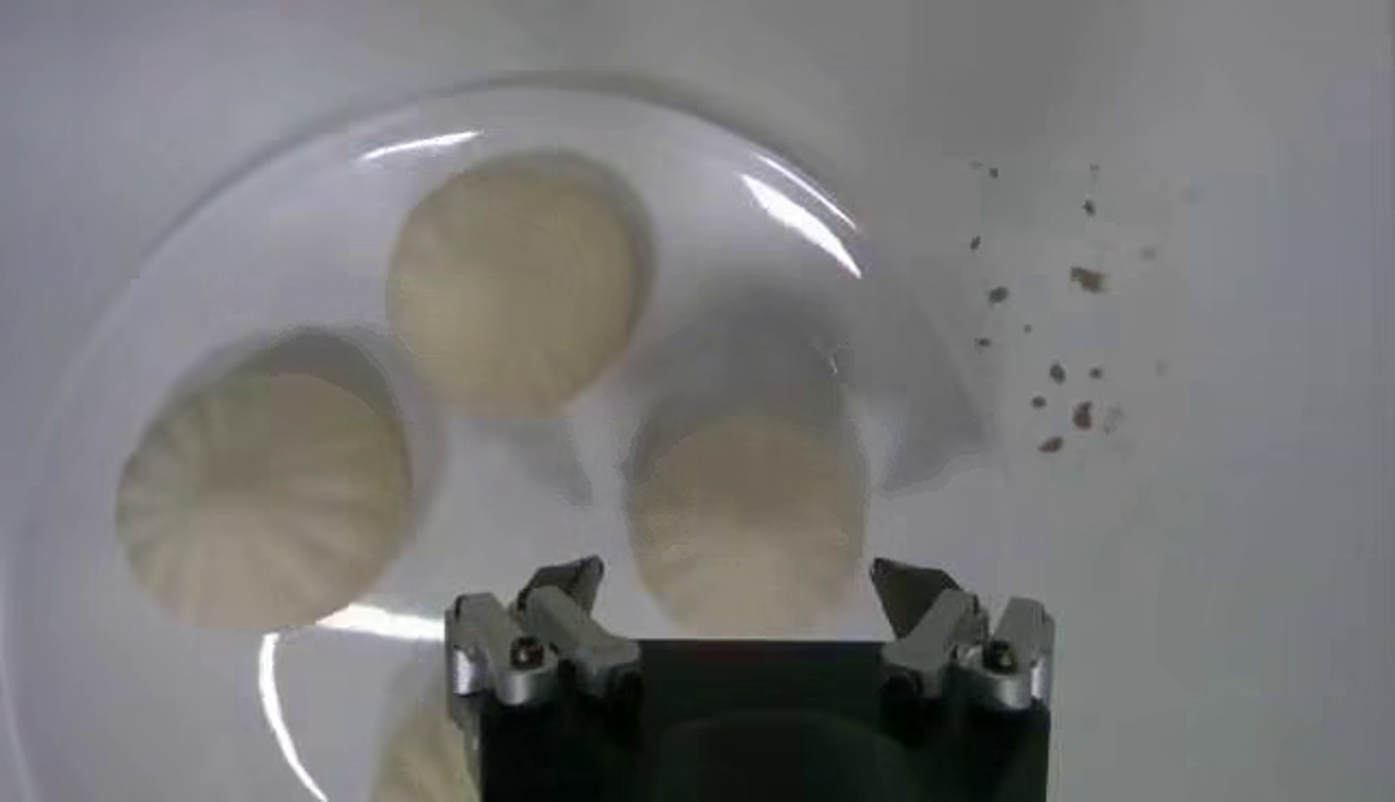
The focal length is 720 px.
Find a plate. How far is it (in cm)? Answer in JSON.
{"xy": [166, 711], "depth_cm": 23.2}
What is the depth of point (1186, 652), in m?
0.287
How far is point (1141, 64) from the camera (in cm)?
29.4
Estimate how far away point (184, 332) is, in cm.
22.9
